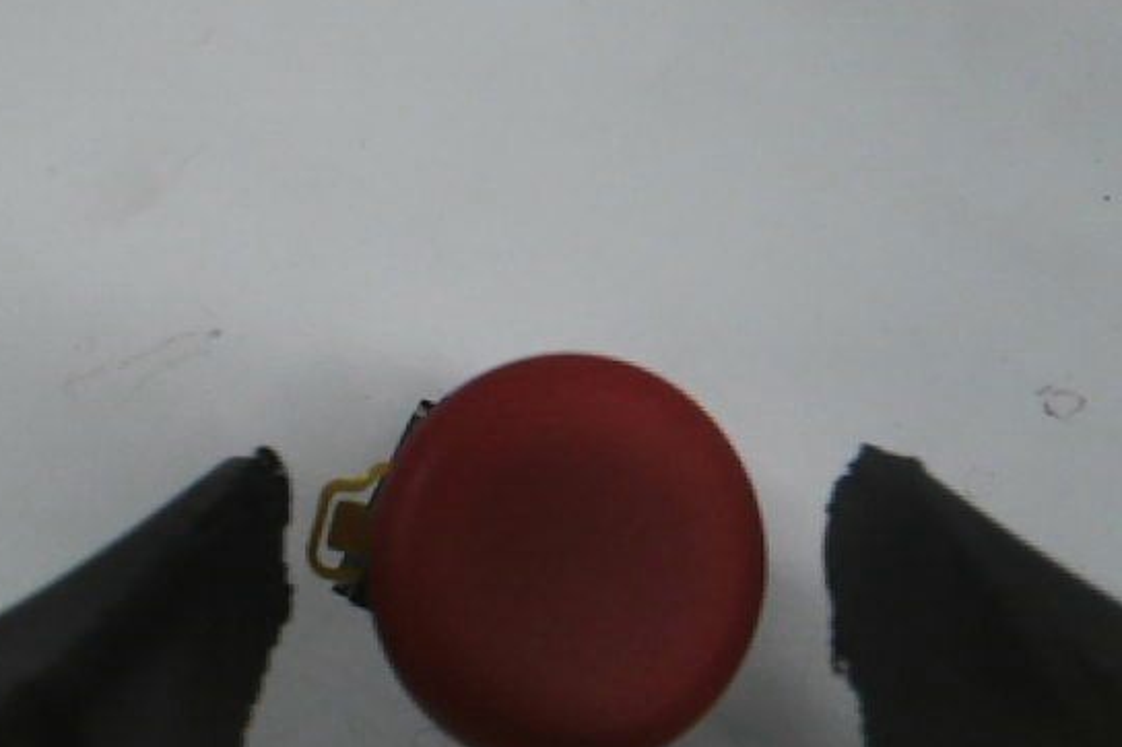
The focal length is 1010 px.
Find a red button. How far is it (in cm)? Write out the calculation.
Position in the image: (566, 578)
Edges: (372, 563), (764, 563)
Size in the image = 764 − 372 = 392 px
Real size ≈ 3.8 cm
Depth = focal length × real size ÷ size in the image = 1010 × 3.8 ÷ 392 = 9.8 cm
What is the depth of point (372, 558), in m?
0.097
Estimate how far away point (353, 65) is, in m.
0.186
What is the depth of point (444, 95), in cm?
18.7
